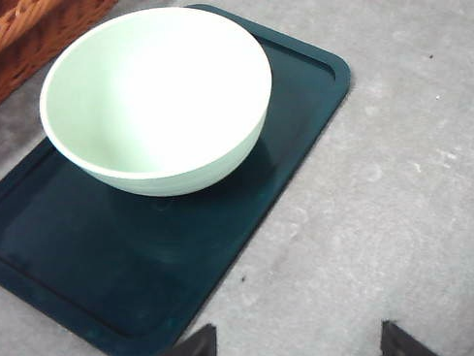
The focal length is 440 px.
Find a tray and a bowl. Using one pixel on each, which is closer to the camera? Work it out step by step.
Tray: at (125, 262), depth ~ 27.0 cm
Bowl: at (155, 98), depth ~ 31.4 cm
Compare the depths: 27.0 < 31.4
Answer: tray
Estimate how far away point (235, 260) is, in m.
0.276
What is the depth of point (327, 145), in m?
0.317
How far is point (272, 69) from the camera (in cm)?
34.6
